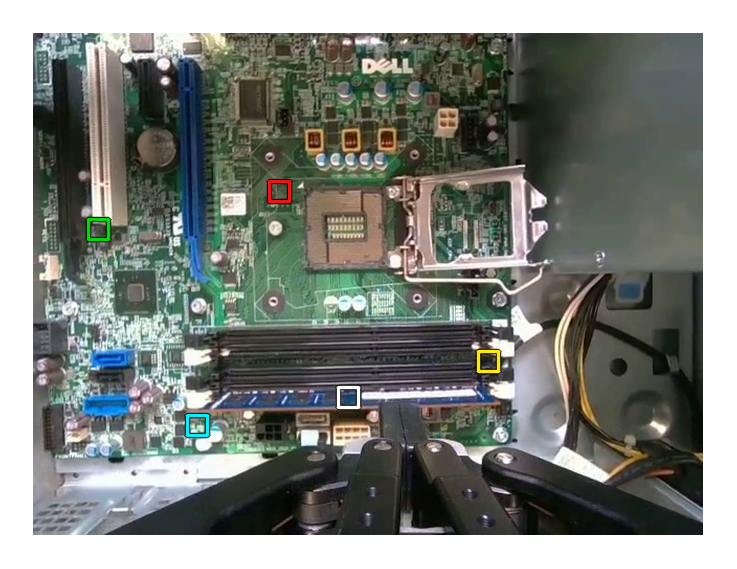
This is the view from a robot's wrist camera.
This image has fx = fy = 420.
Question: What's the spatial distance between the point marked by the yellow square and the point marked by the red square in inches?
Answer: 5.5 inches

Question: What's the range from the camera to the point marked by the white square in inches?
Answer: 8.0 inches

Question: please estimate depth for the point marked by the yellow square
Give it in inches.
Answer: 8.4 inches

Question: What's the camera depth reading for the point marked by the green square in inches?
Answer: 8.4 inches

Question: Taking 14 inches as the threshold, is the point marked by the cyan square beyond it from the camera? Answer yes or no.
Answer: No

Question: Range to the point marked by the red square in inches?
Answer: 8.5 inches

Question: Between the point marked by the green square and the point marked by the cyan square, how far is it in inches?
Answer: 4.5 inches

